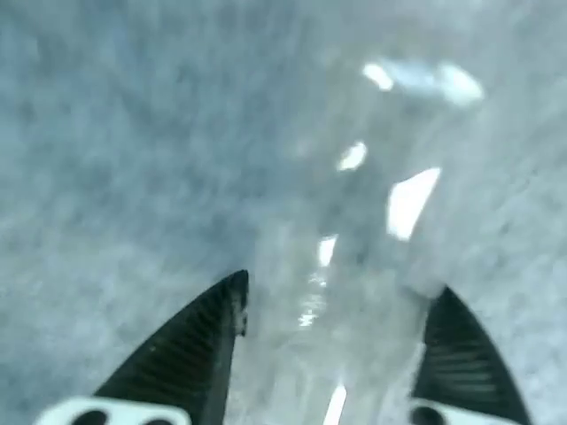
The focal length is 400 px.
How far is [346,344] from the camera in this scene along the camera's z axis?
0.136m

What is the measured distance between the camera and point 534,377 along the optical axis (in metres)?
0.141

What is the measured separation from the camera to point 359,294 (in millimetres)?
129

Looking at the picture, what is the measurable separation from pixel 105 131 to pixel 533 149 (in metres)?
0.117

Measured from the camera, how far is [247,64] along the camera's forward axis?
10.3cm

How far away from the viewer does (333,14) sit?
98 millimetres

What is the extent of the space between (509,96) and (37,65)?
0.404ft

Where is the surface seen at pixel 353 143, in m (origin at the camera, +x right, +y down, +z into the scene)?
(0.016, -0.019, 0.109)

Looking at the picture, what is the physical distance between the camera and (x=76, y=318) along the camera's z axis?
0.136m

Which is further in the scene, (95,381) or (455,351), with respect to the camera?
(95,381)

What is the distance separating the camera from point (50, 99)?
4.23 inches

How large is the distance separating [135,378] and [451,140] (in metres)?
0.096

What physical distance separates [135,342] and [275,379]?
1.99 inches

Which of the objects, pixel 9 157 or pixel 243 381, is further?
pixel 243 381

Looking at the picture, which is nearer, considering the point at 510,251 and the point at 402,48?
the point at 402,48

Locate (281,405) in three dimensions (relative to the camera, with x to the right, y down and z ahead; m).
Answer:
(-0.004, 0.068, 0.141)

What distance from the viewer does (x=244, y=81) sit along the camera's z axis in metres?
0.104
